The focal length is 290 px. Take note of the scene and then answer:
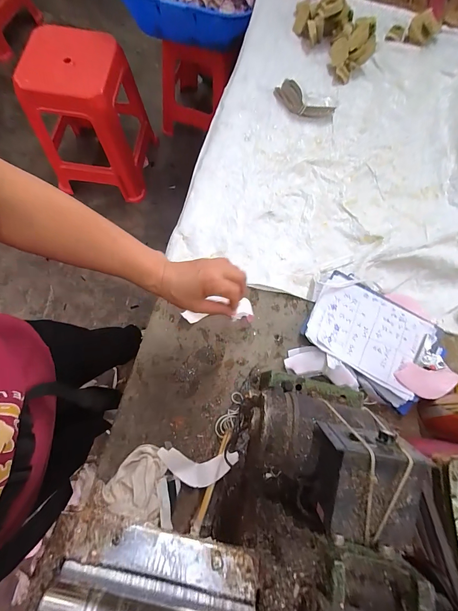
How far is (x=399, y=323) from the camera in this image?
1.751 ft

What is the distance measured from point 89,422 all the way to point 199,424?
377 mm

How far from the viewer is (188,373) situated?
1.639 feet

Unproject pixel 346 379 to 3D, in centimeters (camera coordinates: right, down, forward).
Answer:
(19.7, 12.4, 49.6)

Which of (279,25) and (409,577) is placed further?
(279,25)

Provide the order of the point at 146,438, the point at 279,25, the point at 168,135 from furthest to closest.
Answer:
the point at 168,135, the point at 279,25, the point at 146,438

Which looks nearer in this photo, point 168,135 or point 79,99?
point 79,99

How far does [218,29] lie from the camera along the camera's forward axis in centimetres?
91.1

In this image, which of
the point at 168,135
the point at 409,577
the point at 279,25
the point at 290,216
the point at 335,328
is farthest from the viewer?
the point at 168,135

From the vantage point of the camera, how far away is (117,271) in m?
0.355

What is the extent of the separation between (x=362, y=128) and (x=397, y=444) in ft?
2.257

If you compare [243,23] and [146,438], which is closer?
[146,438]

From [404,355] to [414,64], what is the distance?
0.761 m

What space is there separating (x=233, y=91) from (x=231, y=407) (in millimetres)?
713

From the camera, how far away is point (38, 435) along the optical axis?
0.320 metres

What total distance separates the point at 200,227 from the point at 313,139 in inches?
13.80

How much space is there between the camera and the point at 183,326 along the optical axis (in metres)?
0.522

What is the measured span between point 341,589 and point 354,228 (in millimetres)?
553

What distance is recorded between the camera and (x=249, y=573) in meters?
0.258

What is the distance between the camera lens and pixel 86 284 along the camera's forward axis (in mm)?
1223

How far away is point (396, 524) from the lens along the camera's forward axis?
286 mm

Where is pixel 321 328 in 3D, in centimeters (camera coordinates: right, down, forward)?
(16.1, 4.0, 51.5)

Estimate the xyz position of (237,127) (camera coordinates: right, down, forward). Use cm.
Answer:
(1.9, -40.6, 65.0)
